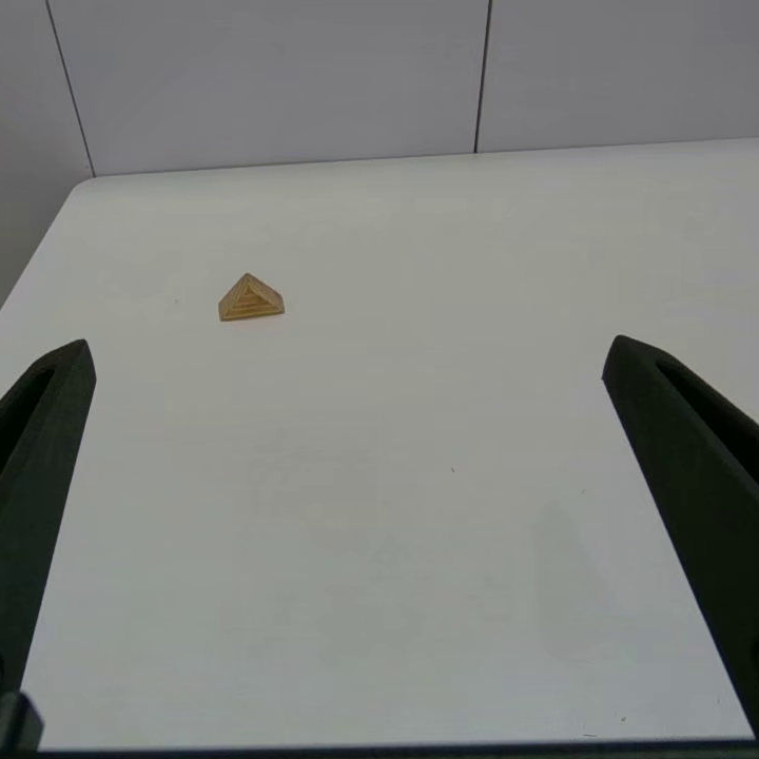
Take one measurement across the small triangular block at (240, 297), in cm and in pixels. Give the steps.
Real size ≈ 4.3 cm
Edges: (220, 300), (277, 292)
Apparent size = sqrt((277 - 220)^2 + (300 - 292)^2) = 58 px
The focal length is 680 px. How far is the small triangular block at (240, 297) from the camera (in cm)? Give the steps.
Distance = focal length * real size / apparent size = 680 * 4.3 / 58 = 50.4 cm
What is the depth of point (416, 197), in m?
0.639
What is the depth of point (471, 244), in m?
0.568
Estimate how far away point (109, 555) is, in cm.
35.0
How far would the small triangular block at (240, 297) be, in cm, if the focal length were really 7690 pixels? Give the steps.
Distance = focal length * real size / apparent size = 7690 * 4.3 / 58 = 570.1 cm
